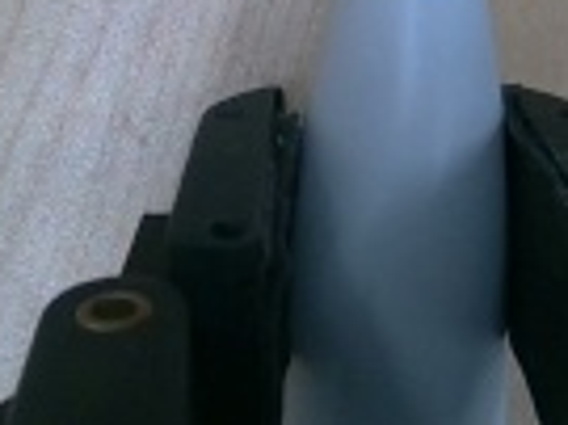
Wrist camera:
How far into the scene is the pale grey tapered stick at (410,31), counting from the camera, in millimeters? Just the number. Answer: 84
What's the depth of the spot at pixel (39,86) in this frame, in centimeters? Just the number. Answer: 11.1
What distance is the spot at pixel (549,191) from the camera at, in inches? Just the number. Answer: 3.2
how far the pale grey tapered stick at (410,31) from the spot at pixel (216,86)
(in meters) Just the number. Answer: 0.034
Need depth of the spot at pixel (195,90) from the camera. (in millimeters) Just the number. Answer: 111
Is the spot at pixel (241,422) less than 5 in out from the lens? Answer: yes
